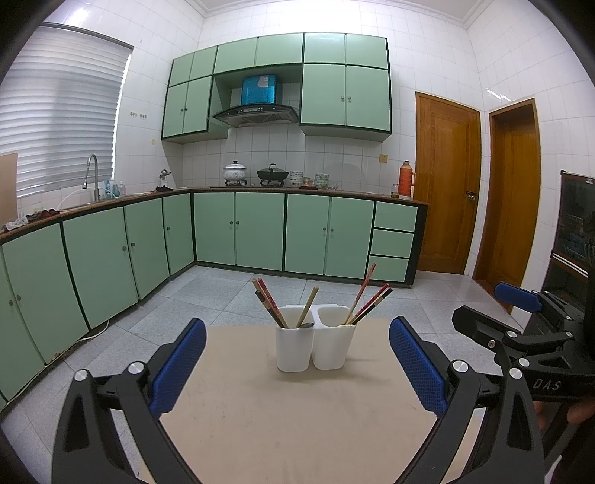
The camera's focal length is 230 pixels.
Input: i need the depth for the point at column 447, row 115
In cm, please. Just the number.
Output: 177.4
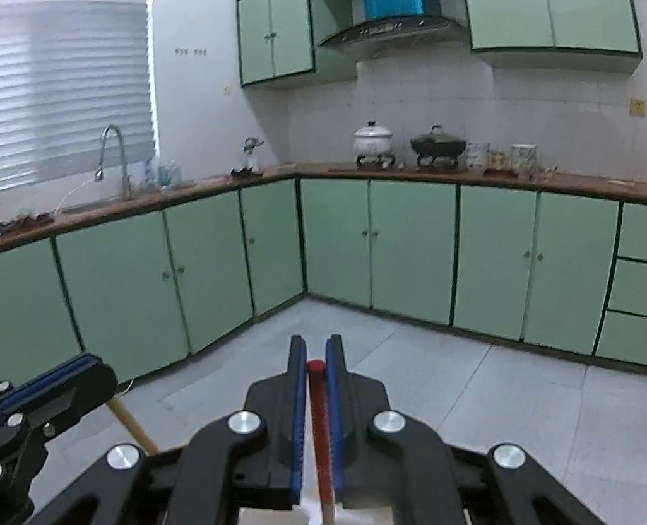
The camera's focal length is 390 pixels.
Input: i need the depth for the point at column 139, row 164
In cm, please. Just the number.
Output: 193.1
